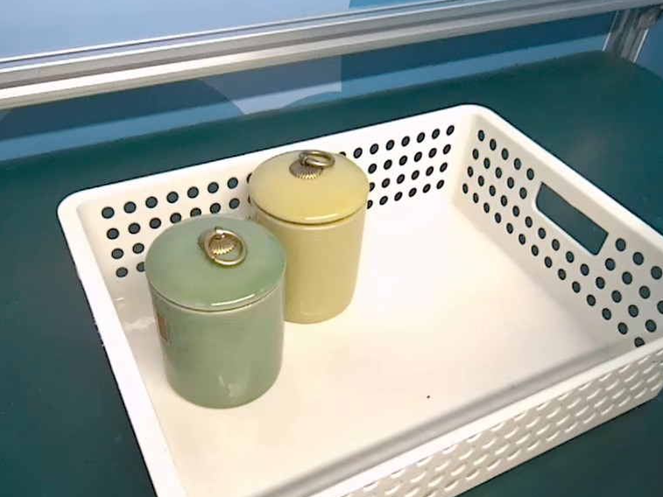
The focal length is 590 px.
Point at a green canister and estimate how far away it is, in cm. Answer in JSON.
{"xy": [219, 259], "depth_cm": 30.9}
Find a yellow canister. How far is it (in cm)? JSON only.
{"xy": [306, 185], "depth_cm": 35.9}
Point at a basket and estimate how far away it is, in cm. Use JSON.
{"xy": [528, 313], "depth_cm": 41.9}
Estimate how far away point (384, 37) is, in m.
0.59
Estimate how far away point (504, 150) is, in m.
0.48
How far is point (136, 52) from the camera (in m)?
0.51
